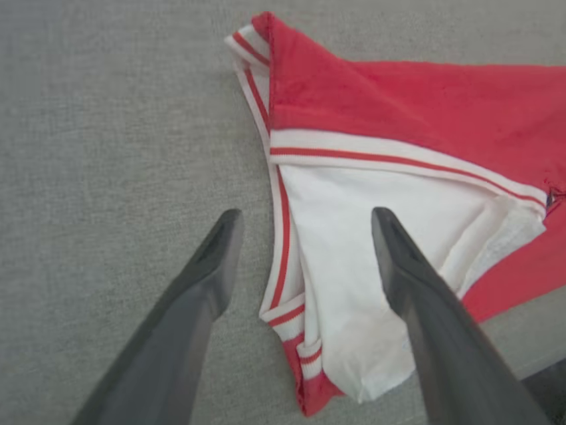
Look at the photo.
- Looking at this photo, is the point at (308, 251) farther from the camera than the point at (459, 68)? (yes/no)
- No
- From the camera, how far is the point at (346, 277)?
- About 6.4in
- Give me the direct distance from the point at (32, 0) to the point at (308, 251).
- About 7.7in
